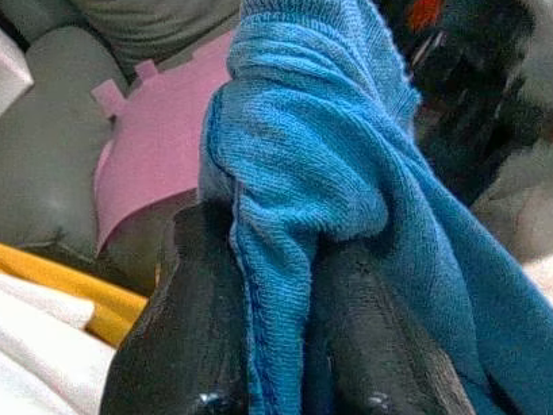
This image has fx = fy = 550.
**Estimate the distance between the camera and the blue garment at [306, 154]. Tell me briefly.**
It's roughly 3.1 inches from the lens.

**the spot at pixel [210, 123] vs the spot at pixel [384, 339], which is further away
Tell me briefly.**
The spot at pixel [210, 123], I'd say.

**What's the depth of the spot at pixel [364, 129] in this frame? Tell me briefly.**
3.3 inches.

**Please determine whether the spot at pixel [156, 203] is closer to the camera than the spot at pixel [248, 233]. Yes or no?**
No.

**Find the depth of the spot at pixel [353, 164]. Tell me briefly.**
3.4 inches, roughly.

**What depth does the camera see the spot at pixel [302, 73] at? Tell me briefly.**
About 3.3 inches from the camera.

